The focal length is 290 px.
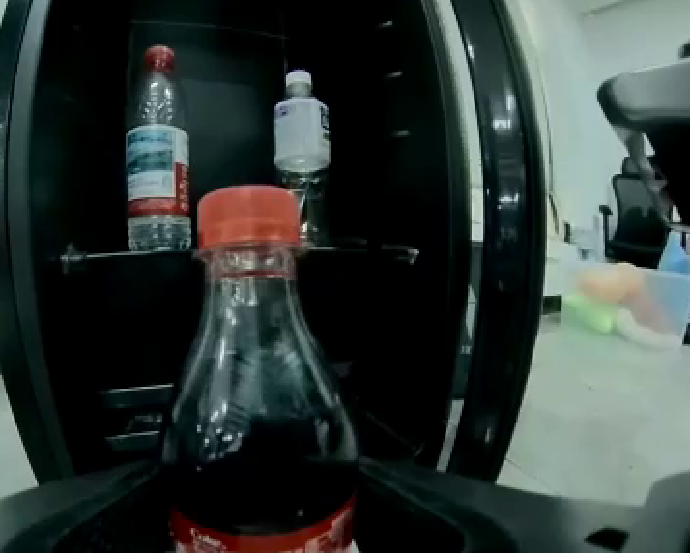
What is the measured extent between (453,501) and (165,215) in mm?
286

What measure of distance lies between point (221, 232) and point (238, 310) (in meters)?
0.028

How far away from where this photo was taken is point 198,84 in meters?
0.415

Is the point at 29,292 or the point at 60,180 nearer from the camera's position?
the point at 29,292

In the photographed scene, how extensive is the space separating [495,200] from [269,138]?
0.395 m

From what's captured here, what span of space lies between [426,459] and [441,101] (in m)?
0.364

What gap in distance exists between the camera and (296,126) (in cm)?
31.1

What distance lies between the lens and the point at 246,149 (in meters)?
0.470

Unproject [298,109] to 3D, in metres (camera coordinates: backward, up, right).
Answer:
(-0.309, 0.189, -0.043)

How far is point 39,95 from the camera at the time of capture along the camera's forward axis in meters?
0.100

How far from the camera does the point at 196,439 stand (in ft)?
0.254

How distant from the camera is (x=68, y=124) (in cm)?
14.4

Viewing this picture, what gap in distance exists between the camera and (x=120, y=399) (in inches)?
6.61

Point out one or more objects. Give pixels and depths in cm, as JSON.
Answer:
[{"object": "white cap", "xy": [300, 78], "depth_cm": 32.1}, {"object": "red cap", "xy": [159, 60], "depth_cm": 23.5}, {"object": "soda bottle", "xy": [265, 453], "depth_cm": 7.7}]

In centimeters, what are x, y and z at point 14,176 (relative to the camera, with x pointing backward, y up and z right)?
(-9.2, 6.4, -17.2)

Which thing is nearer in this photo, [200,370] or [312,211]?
[200,370]

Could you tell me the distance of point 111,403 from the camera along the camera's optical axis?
0.538 feet

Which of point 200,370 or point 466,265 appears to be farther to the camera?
point 466,265
